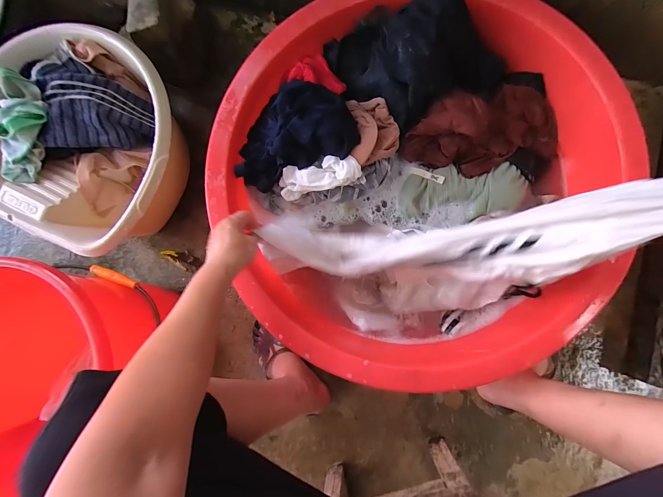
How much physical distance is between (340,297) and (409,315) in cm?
13.2

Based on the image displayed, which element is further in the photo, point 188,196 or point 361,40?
point 188,196

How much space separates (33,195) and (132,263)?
21.0cm

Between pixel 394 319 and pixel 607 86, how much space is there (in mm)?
497

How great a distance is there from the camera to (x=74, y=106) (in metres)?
0.55

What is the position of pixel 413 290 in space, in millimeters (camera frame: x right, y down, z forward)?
(150, 77, 534)

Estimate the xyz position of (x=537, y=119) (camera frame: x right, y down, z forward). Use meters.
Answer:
(0.375, -0.234, 0.529)

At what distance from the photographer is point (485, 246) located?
38.0 centimetres

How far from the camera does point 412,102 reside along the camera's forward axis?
1.675 ft

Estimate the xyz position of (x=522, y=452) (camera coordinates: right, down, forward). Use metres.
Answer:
(0.368, 0.392, 0.561)

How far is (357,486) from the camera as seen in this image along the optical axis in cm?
57.2

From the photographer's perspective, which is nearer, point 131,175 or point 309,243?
point 309,243

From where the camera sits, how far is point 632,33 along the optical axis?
0.52 meters

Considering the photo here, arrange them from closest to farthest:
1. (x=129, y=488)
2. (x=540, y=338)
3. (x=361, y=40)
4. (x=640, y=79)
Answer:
1. (x=129, y=488)
2. (x=540, y=338)
3. (x=361, y=40)
4. (x=640, y=79)

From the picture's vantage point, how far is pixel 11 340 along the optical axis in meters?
0.55

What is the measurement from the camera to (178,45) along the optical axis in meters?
0.63

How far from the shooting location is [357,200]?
56.4 centimetres

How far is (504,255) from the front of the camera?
371mm

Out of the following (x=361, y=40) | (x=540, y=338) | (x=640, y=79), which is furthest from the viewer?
(x=640, y=79)

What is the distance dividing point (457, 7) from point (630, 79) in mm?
444

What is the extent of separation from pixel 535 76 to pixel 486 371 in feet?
1.71

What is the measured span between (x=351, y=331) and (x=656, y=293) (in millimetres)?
558

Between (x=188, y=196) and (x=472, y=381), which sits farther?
(x=188, y=196)
